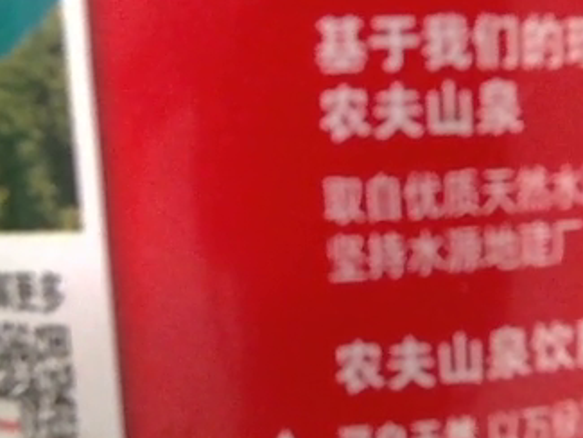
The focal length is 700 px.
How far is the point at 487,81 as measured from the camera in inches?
1.74

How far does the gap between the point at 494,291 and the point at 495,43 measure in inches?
0.63

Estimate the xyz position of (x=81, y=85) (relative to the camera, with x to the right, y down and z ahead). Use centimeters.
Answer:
(-1.3, -0.9, 4.7)

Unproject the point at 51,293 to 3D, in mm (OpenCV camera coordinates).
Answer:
(-15, 5, 46)

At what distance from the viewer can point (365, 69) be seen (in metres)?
0.04

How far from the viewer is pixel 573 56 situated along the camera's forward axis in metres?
0.04

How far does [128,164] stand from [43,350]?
0.53 inches

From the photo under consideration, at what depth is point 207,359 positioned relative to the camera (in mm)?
42

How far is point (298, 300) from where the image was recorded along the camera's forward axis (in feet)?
0.14

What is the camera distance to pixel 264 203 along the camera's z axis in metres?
0.04

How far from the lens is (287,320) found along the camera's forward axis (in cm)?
4.2

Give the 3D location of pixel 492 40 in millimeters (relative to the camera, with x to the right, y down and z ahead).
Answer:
(13, -11, 44)

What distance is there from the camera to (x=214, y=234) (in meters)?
0.04

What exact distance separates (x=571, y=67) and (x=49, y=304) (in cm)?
3.7

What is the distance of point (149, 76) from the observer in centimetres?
4.6

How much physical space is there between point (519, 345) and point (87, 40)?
0.110 ft

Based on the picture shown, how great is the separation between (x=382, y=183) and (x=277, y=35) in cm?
1.2
